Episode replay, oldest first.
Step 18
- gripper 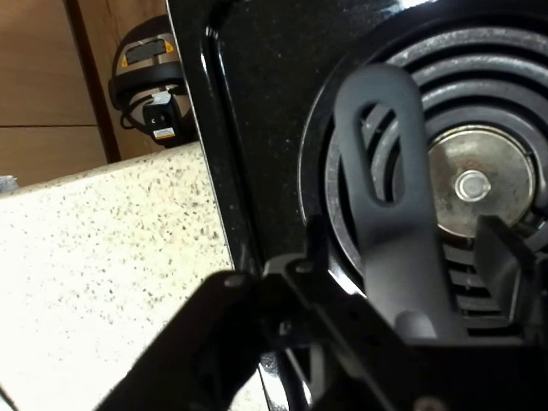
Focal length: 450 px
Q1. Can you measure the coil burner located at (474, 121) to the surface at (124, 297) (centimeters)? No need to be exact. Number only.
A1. 30

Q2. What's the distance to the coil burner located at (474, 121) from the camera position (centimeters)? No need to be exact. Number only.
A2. 20

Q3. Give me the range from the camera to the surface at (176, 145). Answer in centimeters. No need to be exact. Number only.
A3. 102

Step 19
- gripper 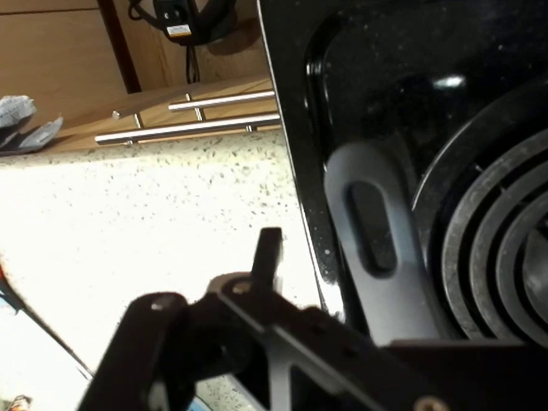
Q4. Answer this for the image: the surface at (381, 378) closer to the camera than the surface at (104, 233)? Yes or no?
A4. Yes

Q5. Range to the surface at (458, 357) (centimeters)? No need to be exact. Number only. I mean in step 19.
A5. 9

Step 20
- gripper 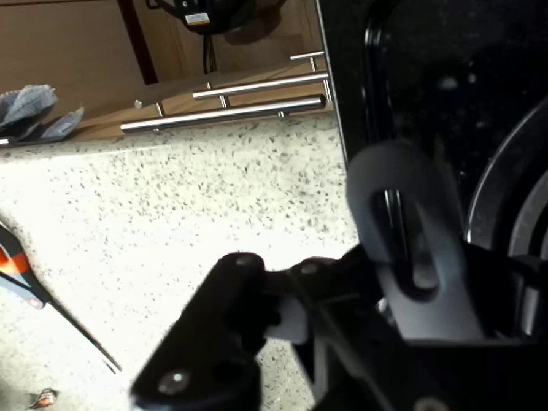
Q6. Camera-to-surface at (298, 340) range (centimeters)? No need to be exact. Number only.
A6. 12

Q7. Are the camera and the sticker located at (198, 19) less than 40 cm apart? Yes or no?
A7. No

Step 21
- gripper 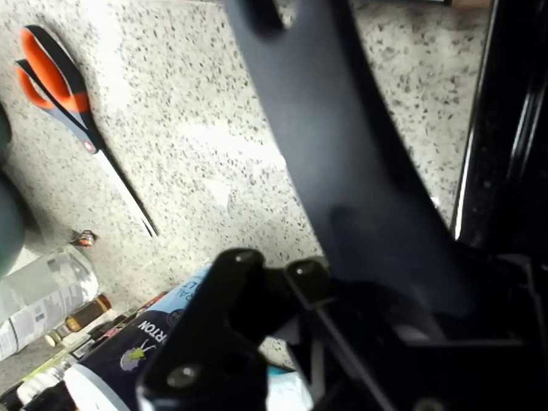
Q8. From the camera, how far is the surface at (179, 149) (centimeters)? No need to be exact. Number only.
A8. 37

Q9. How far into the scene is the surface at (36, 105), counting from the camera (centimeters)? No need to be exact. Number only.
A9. 44

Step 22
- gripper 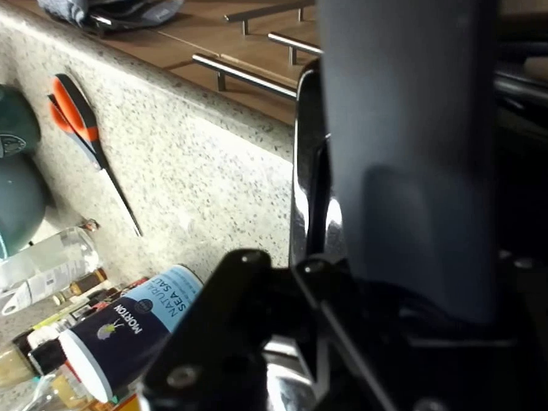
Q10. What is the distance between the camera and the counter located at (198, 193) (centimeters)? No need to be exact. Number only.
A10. 45

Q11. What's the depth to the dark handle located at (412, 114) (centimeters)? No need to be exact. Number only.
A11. 9

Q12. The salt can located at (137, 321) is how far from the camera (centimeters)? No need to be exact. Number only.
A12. 49

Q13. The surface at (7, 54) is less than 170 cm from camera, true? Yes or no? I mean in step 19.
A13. Yes

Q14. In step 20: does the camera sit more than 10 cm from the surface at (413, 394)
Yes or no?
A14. No

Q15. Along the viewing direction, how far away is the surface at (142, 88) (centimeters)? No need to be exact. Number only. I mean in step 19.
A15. 123

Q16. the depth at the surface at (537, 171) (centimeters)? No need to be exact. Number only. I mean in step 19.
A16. 17

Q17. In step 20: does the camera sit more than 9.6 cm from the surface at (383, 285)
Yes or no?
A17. Yes

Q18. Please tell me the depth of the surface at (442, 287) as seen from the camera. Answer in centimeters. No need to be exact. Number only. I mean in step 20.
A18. 14

